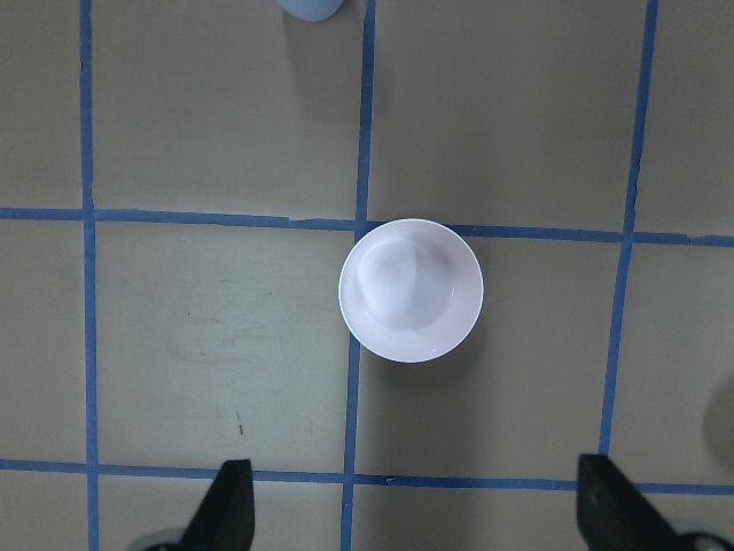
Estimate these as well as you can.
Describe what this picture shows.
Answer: A pale round dish sits on a greyish-tan surface marked with blue lines, with dark gripper fingers at the bottom and part of a bluish object at the top edge.
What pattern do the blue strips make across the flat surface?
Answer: They cross one another to form a grid of rectangles.
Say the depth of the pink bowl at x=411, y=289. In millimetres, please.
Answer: Maybe 479 mm.
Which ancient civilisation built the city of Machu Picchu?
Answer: The Inca civilisation built Machu Picchu.
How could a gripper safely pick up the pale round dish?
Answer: Grip it gently by the rim and keep it level while lifting.
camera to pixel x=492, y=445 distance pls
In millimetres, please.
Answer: Depth: 502 mm.
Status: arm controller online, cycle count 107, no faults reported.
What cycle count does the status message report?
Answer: 107 cycles
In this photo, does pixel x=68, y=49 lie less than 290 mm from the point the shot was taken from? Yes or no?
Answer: No
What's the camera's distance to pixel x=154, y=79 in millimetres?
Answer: Around 456 mm.
